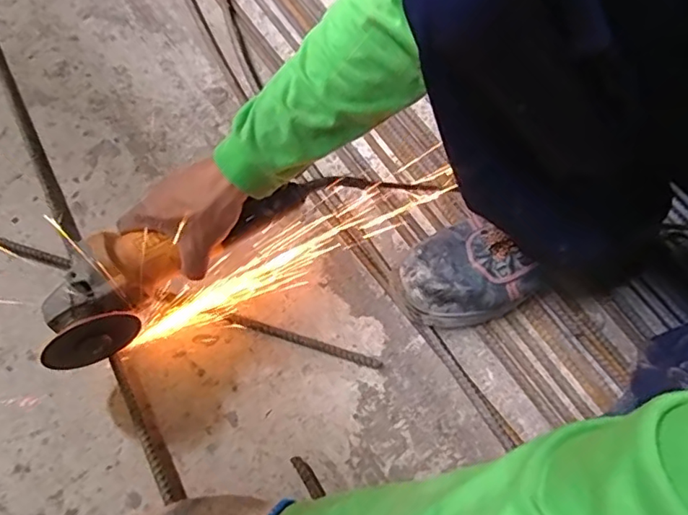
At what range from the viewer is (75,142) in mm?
680

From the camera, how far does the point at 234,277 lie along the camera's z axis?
549mm

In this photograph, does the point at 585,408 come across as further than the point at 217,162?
Yes

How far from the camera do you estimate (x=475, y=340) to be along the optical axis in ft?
1.875

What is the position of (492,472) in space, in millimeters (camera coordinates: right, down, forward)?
(62, 91, 221)

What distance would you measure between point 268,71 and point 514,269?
0.446 m

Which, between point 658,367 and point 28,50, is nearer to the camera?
point 658,367

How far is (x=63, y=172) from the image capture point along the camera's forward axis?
0.656 metres

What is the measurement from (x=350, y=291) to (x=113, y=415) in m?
0.274

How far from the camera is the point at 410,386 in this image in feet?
1.773

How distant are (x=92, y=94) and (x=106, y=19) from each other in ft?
0.490

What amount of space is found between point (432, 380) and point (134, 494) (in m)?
0.305

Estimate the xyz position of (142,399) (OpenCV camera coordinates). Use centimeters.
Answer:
(-20.0, 14.2, 51.7)

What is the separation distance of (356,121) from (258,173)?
0.300ft

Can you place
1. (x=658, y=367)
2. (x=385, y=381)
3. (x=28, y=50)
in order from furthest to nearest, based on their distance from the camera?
(x=28, y=50), (x=385, y=381), (x=658, y=367)

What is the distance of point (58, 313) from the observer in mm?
467

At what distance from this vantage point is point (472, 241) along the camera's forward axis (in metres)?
0.559

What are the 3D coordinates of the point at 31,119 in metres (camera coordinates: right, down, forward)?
(-0.396, -0.172, 0.689)

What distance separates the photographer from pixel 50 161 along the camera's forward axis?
26.03 inches

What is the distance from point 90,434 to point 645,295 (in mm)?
596

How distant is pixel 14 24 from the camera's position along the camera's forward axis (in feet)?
2.562

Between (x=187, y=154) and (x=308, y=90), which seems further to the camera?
(x=187, y=154)

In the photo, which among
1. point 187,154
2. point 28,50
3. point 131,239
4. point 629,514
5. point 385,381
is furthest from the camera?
point 28,50
